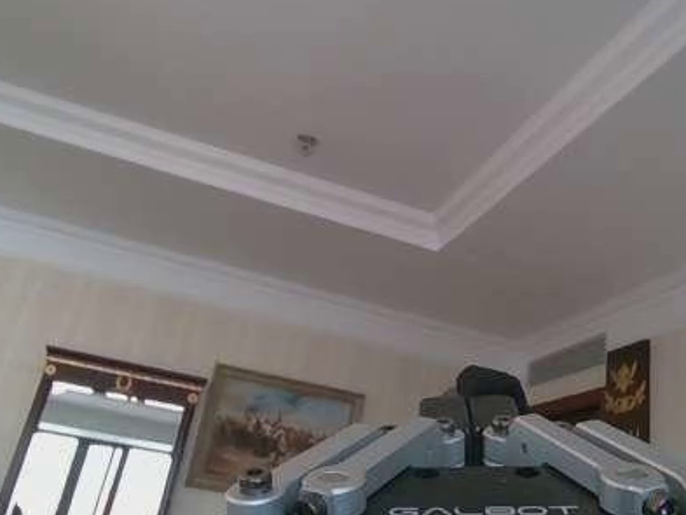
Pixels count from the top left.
> 20 feet — is pixel 156,39 closer than that to the camera? True or false?
True.
> 3.7 feet — is pixel 196,28 closer than that to the camera? True or false?
False.
> 20 feet — is pixel 177,487 closer than that to the camera? True or false?
True.
